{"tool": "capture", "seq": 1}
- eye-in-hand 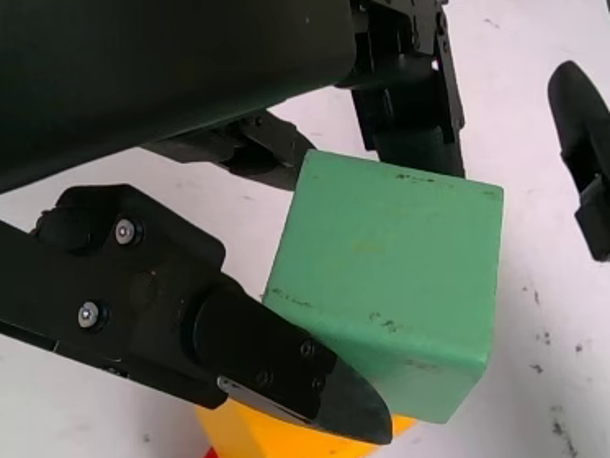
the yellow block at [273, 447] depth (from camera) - 16.9 cm
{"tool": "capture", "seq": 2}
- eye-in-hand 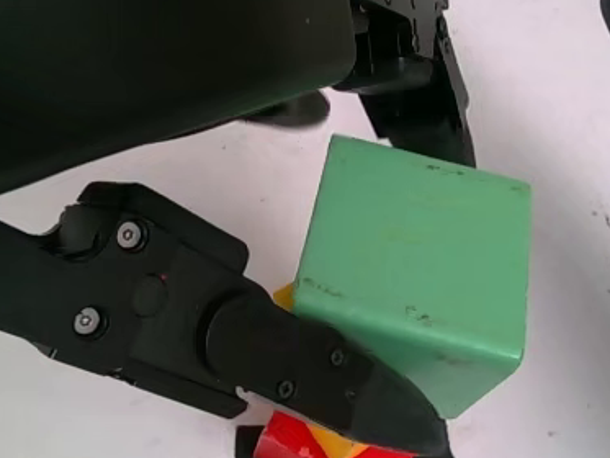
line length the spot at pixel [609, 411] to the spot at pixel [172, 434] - 17.5 cm
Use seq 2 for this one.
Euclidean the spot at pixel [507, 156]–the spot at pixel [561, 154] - 2.6 cm
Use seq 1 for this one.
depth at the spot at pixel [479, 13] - 37.2 cm
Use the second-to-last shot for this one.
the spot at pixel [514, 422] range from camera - 28.3 cm
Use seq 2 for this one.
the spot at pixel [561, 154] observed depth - 30.0 cm
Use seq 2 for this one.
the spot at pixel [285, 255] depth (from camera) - 27.5 cm
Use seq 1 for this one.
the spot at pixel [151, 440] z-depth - 24.7 cm
